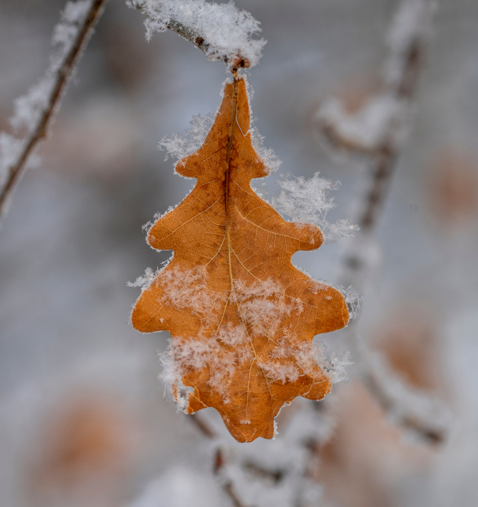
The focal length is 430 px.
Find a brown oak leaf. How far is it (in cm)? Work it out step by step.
Location: (238, 289)
Opposite edges: (225, 86), (256, 438)
Span in the image = √((256 - 225)² + (438 - 86)²) = 353 px
Real span ≈ 8.2 cm
Depth = focal length × real span / span in the image = 430 × 8.2 / 353 = 10.0 cm
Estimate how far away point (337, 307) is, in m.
0.101
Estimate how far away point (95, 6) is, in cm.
10.9
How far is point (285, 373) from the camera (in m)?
0.100
